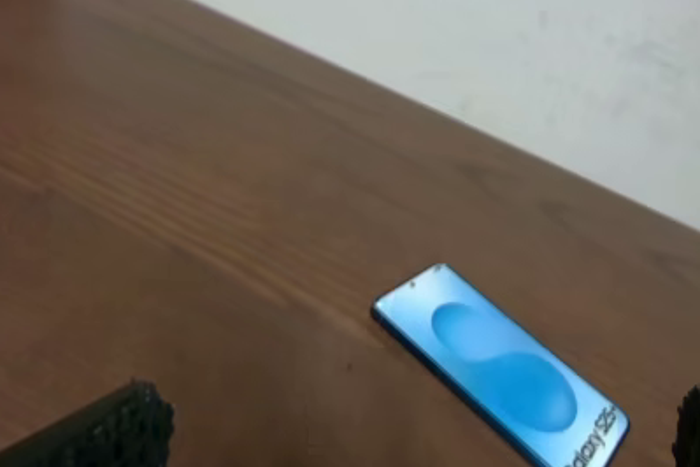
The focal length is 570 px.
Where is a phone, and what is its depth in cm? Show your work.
Pixel: (565, 425)
Edge pixels: (400, 285), (608, 463)
Span in pixels = sqrt((608 - 400)^2 + (463 - 285)^2) = 274 px
Real span ≈ 15.6 cm
Distance = focal length * real span / span in pixels = 570 * 15.6 / 274 = 32.5 cm
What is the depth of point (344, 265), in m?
0.37
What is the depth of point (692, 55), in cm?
54.1
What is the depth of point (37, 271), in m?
0.28
